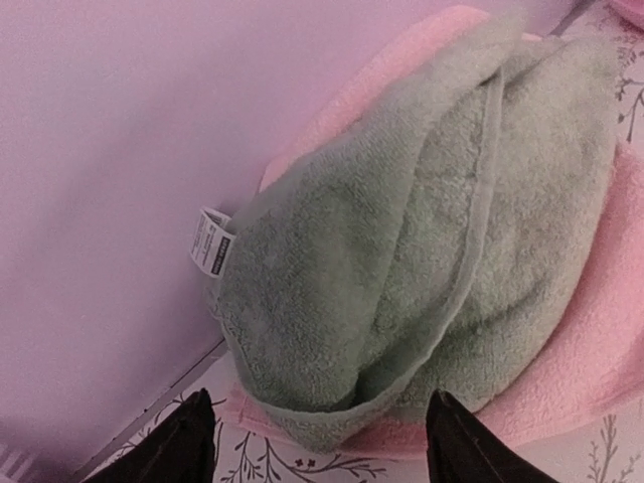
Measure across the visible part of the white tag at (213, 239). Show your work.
Physical size ≈ 3.2 cm
Opposite edges: (205, 273), (220, 214)
Size in the image = √((220 − 205)² + (273 − 214)²) = 61 px
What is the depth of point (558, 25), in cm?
24.0
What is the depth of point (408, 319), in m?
0.132
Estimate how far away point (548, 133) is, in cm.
14.6
